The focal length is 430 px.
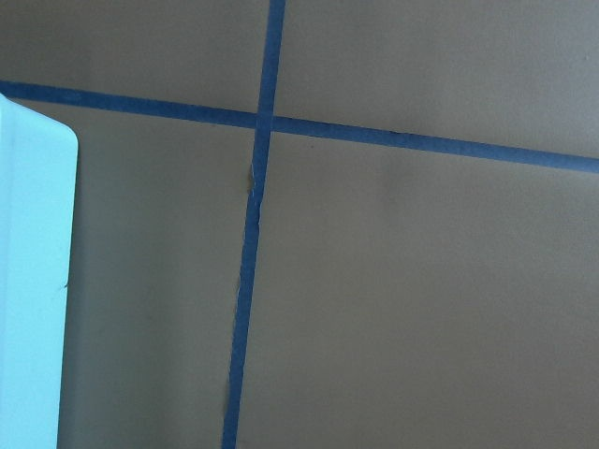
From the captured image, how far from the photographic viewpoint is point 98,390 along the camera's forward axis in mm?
295

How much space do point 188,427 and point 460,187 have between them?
25.4 centimetres

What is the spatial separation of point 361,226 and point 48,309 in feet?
0.66

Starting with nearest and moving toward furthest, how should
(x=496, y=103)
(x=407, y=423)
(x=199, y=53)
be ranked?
(x=199, y=53) → (x=496, y=103) → (x=407, y=423)

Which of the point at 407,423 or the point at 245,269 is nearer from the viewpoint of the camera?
the point at 245,269

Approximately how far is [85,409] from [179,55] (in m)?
0.24

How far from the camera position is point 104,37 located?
0.27m

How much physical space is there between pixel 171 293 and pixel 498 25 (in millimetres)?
286

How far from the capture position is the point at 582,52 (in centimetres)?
30.1

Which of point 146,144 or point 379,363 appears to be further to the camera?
point 379,363

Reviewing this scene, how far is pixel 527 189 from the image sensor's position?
308 millimetres

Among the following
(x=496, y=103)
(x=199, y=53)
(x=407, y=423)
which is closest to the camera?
(x=199, y=53)

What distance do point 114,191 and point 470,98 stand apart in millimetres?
246

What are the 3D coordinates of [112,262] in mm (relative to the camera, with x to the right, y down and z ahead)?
(-124, 26, 286)

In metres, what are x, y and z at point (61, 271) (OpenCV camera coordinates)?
(-0.148, 0.030, 0.267)

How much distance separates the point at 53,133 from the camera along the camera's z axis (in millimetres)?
234

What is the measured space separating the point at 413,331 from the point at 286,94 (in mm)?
188

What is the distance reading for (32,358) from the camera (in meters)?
0.24

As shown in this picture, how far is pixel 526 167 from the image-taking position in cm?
30.6

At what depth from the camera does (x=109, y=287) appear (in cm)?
28.8

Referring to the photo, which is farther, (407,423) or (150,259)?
(407,423)

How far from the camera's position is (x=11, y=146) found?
189 millimetres

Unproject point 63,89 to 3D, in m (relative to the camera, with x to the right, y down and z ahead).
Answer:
(-0.149, -0.084, 0.271)
